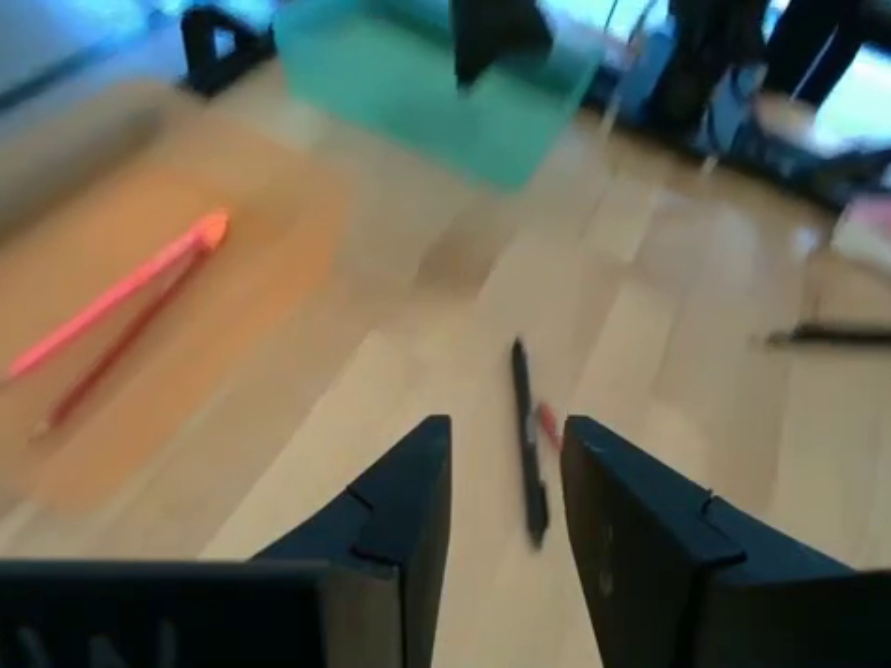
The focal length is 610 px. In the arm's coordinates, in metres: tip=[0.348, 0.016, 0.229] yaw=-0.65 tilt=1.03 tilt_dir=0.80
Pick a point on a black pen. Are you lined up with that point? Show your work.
Black pen: pixel (533, 486)
Spot straight below the gripper: below the image
Gap right in the image ~ 0.083 m
Gap up in the image ~ 0.106 m
Image right, in the arm's axes = (cos(yaw), sin(yaw)) = (cos(-0.65), sin(-0.65)) = (0.796, -0.605)
Image up, in the arm's axes = (-sin(yaw), cos(yaw)) = (0.605, 0.796)
Move = gap right * image right + gap up * image up = 0.083 * (0.796, -0.605) + 0.106 * (0.605, 0.796) = (0.130, 0.034) m
Goal = tip + move = (0.348, 0.016) + (0.130, 0.034) = (0.478, 0.050) m
Length of the move = sqrt(0.130**2 + 0.034**2) = 0.134 m
Lined up (within 0.02 m)? 0.134 >= 0.02, so no
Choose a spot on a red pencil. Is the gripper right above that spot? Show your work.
Red pencil: pixel (66, 404)
Spot straight below the gripper: below the image
Gap right in the image ~ -0.189 m
Gap up in the image ~ 0.134 m
Image right, in the arm's axes = (cos(yaw), sin(yaw)) = (cos(-0.65), sin(-0.65)) = (0.796, -0.605)
Image up, in the arm's axes = (-sin(yaw), cos(yaw)) = (0.605, 0.796)
Move = gap right * image right + gap up * image up = -0.189 * (0.796, -0.605) + 0.134 * (0.605, 0.796) = (-0.069, 0.221) m
Goal = tip + move = (0.348, 0.016) + (-0.069, 0.221) = (0.279, 0.237) m
Length of the move = sqrt((-0.069)**2 + 0.221**2) = 0.232 m
Lined up (within 0.02 m)? 0.232 >= 0.02, so no
